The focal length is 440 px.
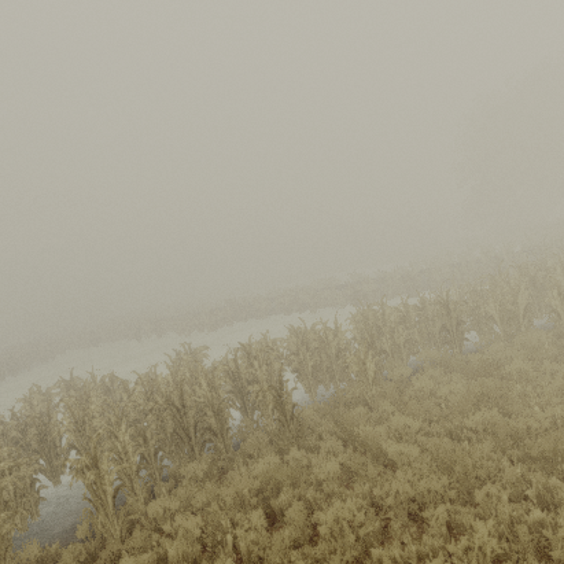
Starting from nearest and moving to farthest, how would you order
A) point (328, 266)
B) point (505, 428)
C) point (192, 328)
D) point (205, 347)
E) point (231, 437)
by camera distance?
point (505, 428) → point (231, 437) → point (205, 347) → point (192, 328) → point (328, 266)

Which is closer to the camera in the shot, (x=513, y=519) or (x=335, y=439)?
(x=513, y=519)

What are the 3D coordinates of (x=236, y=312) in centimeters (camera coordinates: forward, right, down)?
(3336, -349, 242)

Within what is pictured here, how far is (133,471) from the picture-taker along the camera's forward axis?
7540mm

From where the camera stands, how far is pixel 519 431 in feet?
21.5

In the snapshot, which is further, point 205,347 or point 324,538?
point 205,347

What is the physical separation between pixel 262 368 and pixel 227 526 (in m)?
4.70

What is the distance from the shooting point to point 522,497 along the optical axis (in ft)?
18.1

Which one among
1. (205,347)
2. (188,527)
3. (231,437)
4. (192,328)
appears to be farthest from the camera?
(192,328)

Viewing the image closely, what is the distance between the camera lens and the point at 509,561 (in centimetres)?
440

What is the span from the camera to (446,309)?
12.0m

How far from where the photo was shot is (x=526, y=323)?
12.4 m

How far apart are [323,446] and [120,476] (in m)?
3.87

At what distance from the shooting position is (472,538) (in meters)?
4.84

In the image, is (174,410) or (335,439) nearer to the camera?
(335,439)
